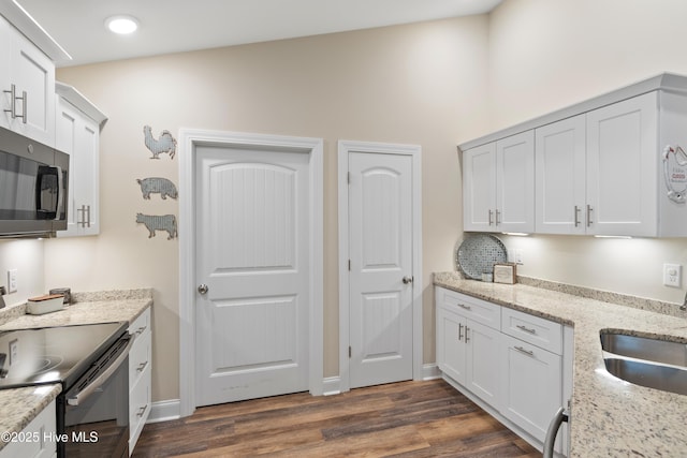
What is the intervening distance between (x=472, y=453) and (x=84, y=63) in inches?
139

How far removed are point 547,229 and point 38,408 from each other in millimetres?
2748

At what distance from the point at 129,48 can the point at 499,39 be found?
3.01 metres

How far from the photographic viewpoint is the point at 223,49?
2.73 metres

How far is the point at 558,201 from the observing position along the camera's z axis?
2391 millimetres

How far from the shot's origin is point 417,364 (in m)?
3.21

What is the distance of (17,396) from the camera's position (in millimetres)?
1135

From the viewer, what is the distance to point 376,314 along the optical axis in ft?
10.3

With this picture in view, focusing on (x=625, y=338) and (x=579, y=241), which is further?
(x=579, y=241)

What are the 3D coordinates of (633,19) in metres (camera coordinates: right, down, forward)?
(1.77, -1.28, 2.22)

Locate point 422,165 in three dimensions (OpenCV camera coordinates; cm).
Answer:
(70, -56, 323)

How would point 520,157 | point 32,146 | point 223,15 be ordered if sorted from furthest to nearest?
point 520,157, point 223,15, point 32,146

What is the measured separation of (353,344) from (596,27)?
9.54 ft

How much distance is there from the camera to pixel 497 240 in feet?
10.7

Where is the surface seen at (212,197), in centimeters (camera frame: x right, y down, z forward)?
(-101, -24, 278)

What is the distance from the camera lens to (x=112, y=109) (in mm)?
2496

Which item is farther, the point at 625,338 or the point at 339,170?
the point at 339,170

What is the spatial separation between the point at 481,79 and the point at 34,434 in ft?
12.4

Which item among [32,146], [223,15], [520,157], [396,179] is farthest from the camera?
[396,179]

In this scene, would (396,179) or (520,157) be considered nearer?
(520,157)

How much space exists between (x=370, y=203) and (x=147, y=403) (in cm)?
217

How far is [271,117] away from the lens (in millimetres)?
2838

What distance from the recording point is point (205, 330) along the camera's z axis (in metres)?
2.80
